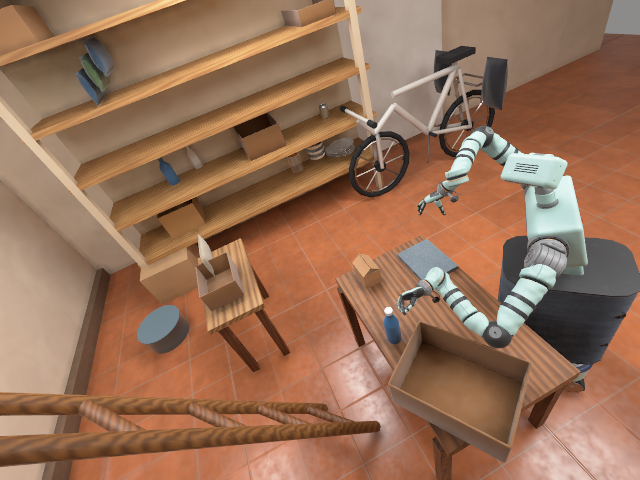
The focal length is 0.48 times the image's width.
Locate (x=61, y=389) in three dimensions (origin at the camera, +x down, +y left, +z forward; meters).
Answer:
(1.125, 1.944, 2.382)

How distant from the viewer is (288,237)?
10.742 ft

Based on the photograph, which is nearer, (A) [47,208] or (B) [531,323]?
(B) [531,323]

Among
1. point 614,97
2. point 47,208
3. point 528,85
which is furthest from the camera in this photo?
point 528,85

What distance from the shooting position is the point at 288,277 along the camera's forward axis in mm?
2848

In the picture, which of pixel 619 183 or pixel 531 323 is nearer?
pixel 531 323

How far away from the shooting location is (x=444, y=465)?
1.27 meters

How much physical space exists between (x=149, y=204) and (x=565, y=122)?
436.1 centimetres

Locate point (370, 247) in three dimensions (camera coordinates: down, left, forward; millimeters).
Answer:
(68, -455, 2853)

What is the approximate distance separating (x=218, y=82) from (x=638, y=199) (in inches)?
140.55

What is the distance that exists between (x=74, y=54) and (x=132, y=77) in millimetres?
380

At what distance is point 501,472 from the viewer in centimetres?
151.3

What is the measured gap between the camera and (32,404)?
0.88m

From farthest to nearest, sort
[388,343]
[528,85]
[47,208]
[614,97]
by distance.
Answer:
[528,85] → [614,97] → [47,208] → [388,343]

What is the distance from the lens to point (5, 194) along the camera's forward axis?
276.3cm

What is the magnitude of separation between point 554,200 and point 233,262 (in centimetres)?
173.5

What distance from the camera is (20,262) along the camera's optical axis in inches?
101.28

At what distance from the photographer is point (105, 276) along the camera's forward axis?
351.8cm

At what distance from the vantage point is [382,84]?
138.20 inches

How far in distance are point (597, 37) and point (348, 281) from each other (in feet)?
18.16

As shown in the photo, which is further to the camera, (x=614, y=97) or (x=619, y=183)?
(x=614, y=97)

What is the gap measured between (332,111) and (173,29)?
1538 mm

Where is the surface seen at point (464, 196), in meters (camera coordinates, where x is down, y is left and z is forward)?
(-0.415, -1.379, 3.022)
